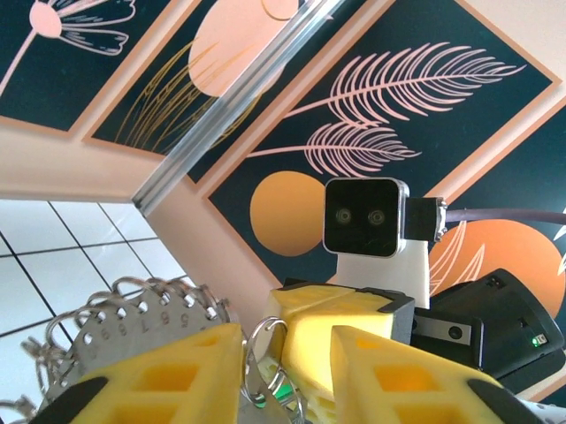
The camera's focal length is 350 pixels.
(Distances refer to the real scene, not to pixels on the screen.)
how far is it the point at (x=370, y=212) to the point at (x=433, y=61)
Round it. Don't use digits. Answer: Fifty-nine centimetres
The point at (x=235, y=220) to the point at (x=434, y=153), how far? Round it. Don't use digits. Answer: Forty-two centimetres
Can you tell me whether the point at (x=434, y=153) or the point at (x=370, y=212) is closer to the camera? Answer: The point at (x=370, y=212)
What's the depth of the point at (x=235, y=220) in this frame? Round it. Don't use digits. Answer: Seventy-seven centimetres
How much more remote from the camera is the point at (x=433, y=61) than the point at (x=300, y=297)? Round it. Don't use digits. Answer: Fifty-one centimetres
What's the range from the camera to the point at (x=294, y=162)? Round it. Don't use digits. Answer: Seventy-three centimetres
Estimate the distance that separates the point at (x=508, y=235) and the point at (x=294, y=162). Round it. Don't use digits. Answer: Forty-two centimetres
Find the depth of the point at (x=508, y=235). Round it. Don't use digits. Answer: Sixty-two centimetres
